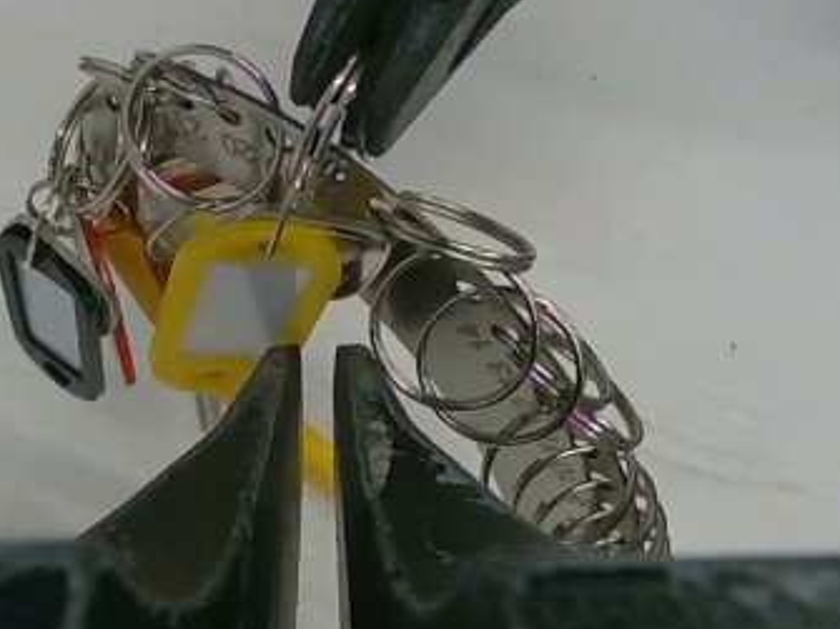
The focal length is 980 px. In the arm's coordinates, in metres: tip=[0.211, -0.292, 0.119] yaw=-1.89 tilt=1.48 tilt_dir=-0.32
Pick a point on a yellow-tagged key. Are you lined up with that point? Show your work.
Yellow-tagged key: pixel (234, 304)
Going straight down, the gripper lands at: (315, 364)
Error right in the picture ≈ -0.012 m
Error up in the picture ≈ 0.001 m
Picture right, in the arm's axes = (cos(yaw), sin(yaw)) = (cos(-1.89), sin(-1.89)) = (-0.314, -0.949)
Picture up, in the arm's axes = (-sin(yaw), cos(yaw)) = (0.949, -0.314)
Move = error right × picture right + error up × picture up = -0.012 × (-0.314, -0.949) + 0.001 × (0.949, -0.314) = (0.005, 0.011) m
Target = tip + move = (0.211, -0.292) + (0.005, 0.011) = (0.216, -0.281) m
Distance to move = √(0.005² + 0.011²) = 0.012 m
Lined up (within 0.02 m)? 0.012 < 0.02, so yes
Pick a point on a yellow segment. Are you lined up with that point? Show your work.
Yellow segment: pixel (124, 246)
Going straight down, the gripper lands at: (315, 364)
Error right in the picture ≈ -0.029 m
Error up in the picture ≈ 0.011 m
Picture right, in the arm's axes = (cos(yaw), sin(yaw)) = (cos(-1.89), sin(-1.89)) = (-0.314, -0.949)
Picture up, in the arm's axes = (-sin(yaw), cos(yaw)) = (0.949, -0.314)
Move = error right × picture right + error up × picture up = -0.029 × (-0.314, -0.949) + 0.011 × (0.949, -0.314) = (0.020, 0.024) m
Target = tip + move = (0.211, -0.292) + (0.020, 0.024) = (0.231, -0.268) m
Distance to move = √(0.020² + 0.024²) = 0.031 m
Lined up (within 0.02 m)? 0.031 ≥ 0.02, so no
